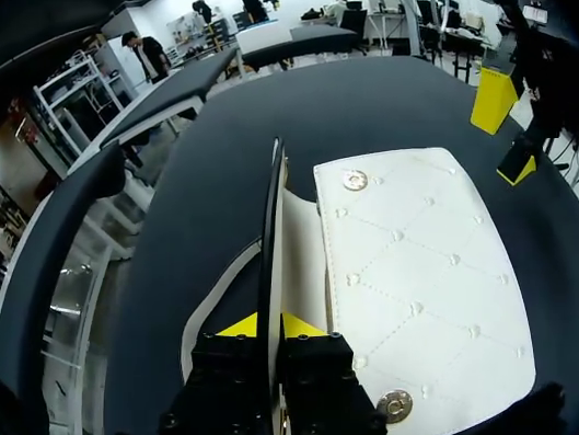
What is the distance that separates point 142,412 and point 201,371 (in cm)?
18.4

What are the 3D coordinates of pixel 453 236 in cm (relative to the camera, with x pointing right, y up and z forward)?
(15.2, -1.4, 17.5)

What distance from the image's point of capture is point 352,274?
0.16 meters

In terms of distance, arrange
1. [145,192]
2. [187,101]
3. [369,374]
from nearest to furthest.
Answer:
[369,374] → [187,101] → [145,192]

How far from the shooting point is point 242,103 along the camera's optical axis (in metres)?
0.51

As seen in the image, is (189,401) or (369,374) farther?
(369,374)

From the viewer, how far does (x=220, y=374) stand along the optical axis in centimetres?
6.8

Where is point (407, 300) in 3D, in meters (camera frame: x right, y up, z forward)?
(0.088, -0.059, 0.147)

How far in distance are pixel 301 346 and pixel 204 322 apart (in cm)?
14.6

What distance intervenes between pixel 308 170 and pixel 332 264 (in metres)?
0.15

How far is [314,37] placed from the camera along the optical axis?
3.540 ft

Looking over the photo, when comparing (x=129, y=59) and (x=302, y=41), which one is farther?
(x=129, y=59)

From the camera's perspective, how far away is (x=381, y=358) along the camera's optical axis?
131 mm

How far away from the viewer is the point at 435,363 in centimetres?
11.9

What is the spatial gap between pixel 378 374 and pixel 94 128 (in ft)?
11.65

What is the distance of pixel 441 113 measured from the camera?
0.31 m

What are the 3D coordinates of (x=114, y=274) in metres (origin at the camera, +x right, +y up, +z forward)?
(-1.300, -0.408, 1.329)

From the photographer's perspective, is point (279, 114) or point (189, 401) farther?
point (279, 114)

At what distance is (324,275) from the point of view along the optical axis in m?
0.16

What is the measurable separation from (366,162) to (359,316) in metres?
0.18

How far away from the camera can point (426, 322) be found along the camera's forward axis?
14.0cm

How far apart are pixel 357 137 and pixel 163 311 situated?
329 millimetres

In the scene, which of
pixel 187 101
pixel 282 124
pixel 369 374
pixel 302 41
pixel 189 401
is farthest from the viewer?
pixel 302 41
